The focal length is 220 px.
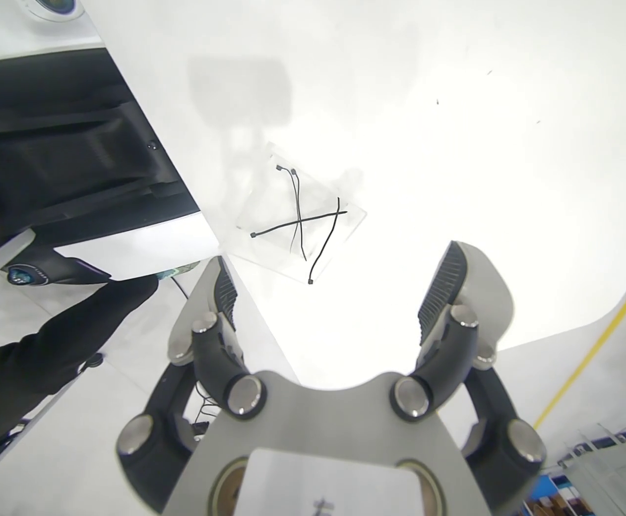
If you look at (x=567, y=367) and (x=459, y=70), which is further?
(x=567, y=367)

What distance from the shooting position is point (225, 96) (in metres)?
0.164

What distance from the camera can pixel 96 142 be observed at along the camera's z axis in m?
0.460

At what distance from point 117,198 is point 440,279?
0.691 metres

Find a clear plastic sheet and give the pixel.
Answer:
(272, 244)

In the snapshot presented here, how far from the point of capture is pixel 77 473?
1851 mm

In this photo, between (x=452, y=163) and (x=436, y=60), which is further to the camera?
(x=452, y=163)

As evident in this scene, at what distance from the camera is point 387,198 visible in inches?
8.63

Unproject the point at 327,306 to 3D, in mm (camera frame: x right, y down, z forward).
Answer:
(21, 63, 297)

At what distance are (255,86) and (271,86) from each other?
12mm

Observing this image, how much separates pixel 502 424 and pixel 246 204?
8.43 inches

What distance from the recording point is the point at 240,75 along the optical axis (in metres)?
0.157

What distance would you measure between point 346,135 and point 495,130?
0.147 meters

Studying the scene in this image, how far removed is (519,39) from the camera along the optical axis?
150 mm

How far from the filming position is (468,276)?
0.081m

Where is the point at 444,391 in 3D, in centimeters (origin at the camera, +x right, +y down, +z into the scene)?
(3.7, 3.7, 6.1)

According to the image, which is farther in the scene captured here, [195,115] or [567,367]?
[567,367]

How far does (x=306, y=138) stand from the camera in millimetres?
183
